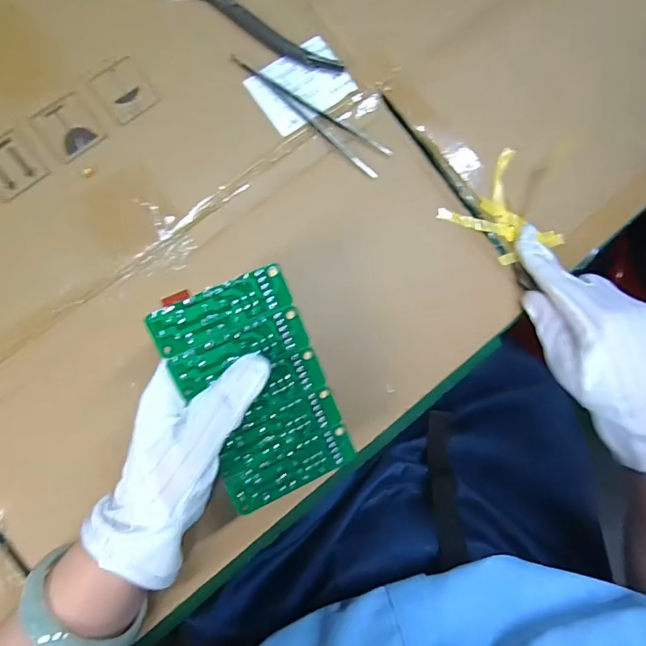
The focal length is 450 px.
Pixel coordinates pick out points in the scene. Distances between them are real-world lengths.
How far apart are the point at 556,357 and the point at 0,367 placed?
380 mm

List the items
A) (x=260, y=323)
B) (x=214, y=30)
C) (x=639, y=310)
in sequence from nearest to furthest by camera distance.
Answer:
(x=260, y=323) < (x=639, y=310) < (x=214, y=30)

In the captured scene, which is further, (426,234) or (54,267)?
(426,234)

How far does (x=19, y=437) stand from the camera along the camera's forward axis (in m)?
0.297

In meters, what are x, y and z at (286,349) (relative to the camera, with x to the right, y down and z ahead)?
(-0.021, 0.015, 0.258)

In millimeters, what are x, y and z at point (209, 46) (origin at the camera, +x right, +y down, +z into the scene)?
(-82, -200, 326)

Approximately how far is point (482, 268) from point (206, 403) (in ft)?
0.759

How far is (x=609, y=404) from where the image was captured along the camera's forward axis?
0.288 meters

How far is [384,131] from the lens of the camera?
34.1 centimetres

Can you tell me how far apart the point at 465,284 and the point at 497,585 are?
20.9 cm

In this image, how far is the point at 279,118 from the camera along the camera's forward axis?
0.332 m

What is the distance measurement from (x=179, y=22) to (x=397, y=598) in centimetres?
42.7

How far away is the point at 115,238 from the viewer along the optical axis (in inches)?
12.26

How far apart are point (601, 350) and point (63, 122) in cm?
39.3

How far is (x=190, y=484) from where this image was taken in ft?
0.735

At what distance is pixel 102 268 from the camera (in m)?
0.311

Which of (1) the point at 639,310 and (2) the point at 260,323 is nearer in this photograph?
(2) the point at 260,323

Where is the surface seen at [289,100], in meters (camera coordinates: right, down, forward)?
(-0.025, -0.164, 0.333)

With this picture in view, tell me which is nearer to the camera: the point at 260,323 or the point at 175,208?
the point at 260,323

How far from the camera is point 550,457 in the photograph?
1.558ft

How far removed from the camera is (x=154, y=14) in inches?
12.80

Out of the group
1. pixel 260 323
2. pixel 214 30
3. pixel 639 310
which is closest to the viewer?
pixel 260 323

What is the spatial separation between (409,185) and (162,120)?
0.613ft
